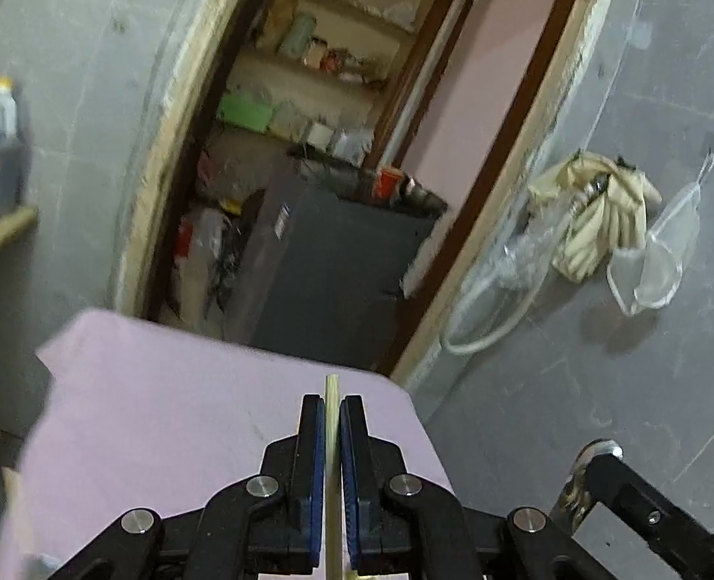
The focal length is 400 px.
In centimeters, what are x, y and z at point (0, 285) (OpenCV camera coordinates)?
(-78.1, -2.0, 62.4)

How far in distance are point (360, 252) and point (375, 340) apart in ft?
1.123

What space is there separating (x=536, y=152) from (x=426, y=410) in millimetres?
722

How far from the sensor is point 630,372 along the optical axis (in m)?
0.582

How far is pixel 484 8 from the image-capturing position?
1397 mm

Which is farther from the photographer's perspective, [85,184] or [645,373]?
[85,184]

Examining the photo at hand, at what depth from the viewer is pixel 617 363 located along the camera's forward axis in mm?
613

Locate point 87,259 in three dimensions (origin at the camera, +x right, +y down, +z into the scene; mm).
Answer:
(-536, -65, 673)

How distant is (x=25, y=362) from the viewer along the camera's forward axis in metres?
0.719

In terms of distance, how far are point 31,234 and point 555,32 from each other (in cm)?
125.3

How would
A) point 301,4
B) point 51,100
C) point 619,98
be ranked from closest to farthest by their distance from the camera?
point 51,100 < point 619,98 < point 301,4

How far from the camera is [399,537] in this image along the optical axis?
0.217 ft

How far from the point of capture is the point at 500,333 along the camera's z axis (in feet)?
2.846

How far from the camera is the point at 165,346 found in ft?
1.516

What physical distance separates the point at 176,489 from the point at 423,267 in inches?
40.52

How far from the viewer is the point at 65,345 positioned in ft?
1.313

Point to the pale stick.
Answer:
(332,568)

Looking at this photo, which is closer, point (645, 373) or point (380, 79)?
point (645, 373)
